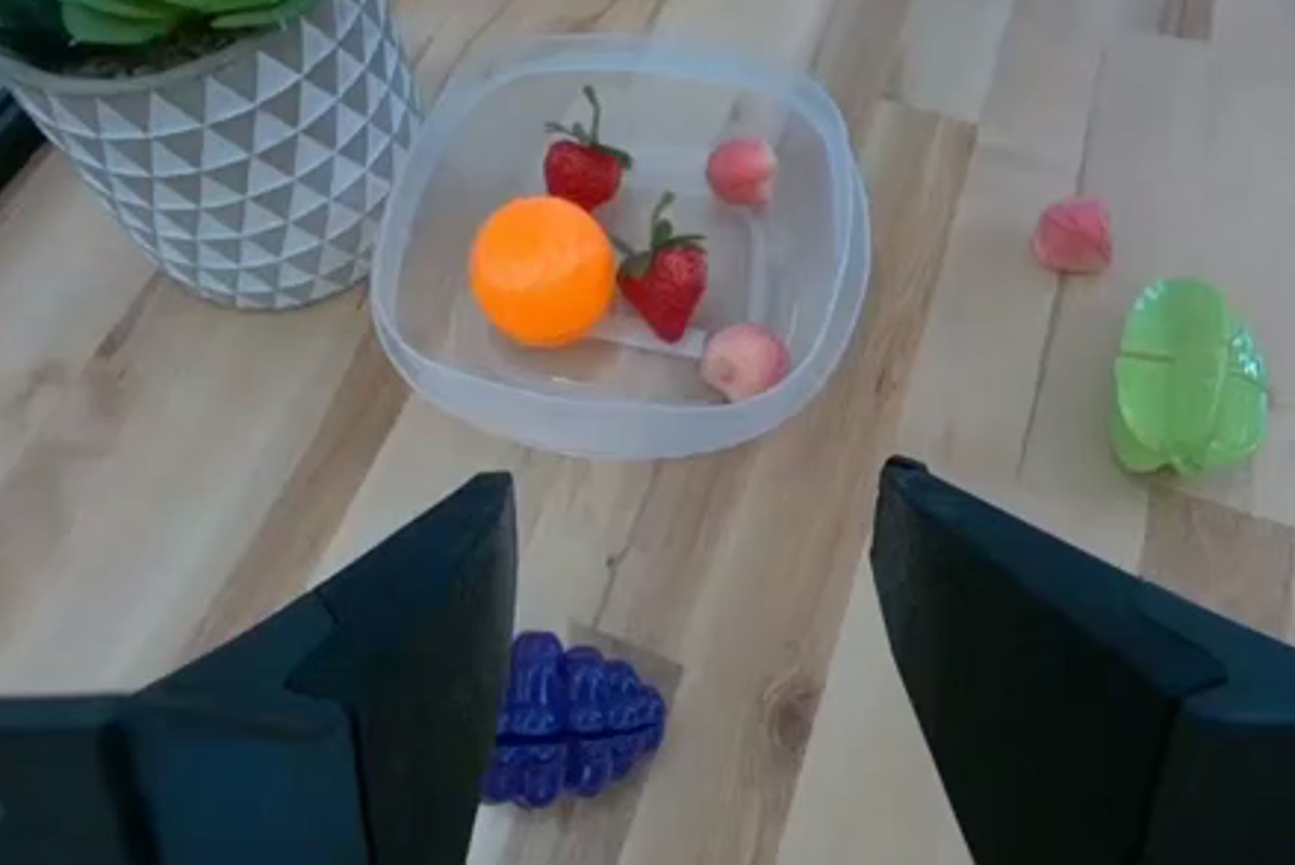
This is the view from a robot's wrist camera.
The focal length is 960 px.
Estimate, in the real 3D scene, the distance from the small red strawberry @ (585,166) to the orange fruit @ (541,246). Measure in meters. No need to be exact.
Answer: 0.06
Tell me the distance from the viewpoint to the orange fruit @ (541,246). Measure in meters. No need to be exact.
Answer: 0.34
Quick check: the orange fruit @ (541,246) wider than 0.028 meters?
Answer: Yes.
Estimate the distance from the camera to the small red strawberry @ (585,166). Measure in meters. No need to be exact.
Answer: 0.38
